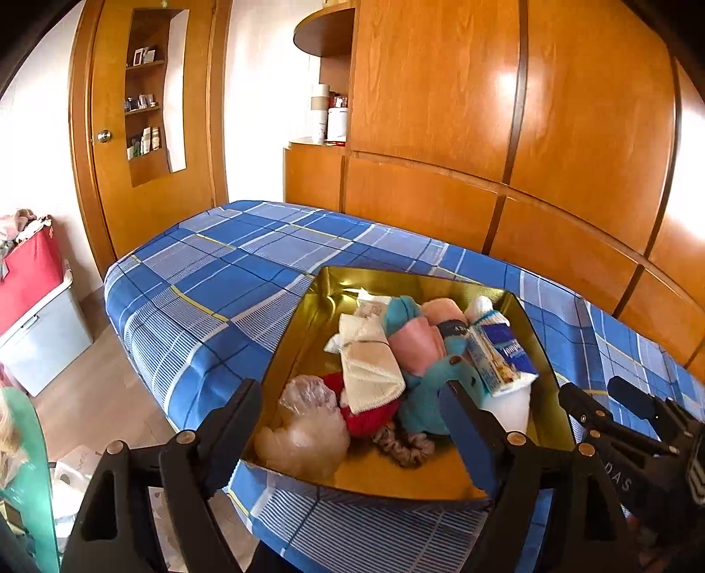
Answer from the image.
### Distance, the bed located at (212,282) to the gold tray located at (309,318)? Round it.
Just about 19 cm.

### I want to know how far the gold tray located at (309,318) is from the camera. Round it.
The depth is 32 cm.

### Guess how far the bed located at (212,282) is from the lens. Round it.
40 cm.

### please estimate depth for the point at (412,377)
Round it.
The camera is 23 cm from the point at (412,377).

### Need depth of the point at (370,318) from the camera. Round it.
27 cm.

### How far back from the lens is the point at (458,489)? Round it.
It's 18 cm away.

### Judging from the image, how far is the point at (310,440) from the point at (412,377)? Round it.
I get 11 cm.

